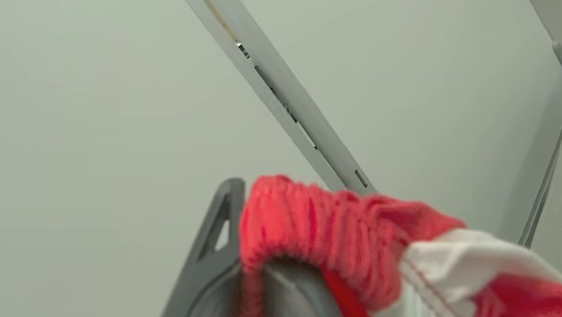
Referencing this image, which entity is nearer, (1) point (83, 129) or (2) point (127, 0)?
(1) point (83, 129)

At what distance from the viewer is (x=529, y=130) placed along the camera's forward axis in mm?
1163

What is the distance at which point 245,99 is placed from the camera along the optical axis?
0.660 meters

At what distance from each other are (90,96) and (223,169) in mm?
196

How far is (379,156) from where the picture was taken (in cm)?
81.1

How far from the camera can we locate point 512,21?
124.4cm

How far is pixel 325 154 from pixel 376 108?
15.4 cm

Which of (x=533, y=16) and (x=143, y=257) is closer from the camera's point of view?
(x=143, y=257)

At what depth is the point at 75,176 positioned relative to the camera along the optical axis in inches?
18.80

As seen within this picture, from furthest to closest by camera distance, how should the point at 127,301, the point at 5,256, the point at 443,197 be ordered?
the point at 443,197
the point at 127,301
the point at 5,256

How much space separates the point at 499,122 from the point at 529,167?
5.69 inches

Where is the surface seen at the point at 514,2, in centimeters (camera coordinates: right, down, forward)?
(63.8, -42.7, 127.5)

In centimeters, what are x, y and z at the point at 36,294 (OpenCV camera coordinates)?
(-24.9, 13.9, 42.8)

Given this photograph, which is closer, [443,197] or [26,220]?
[26,220]

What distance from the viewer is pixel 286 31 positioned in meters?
0.740

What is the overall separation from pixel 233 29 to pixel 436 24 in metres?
0.545

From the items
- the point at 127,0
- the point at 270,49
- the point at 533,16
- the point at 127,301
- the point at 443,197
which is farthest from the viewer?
the point at 533,16

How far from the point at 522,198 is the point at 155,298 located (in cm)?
90.4

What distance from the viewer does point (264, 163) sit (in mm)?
657

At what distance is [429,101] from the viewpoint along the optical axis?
936 millimetres

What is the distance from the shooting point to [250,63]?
0.689m

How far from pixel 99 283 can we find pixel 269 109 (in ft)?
1.158

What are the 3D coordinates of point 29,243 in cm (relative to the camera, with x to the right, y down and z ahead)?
(-25.8, 8.8, 43.4)
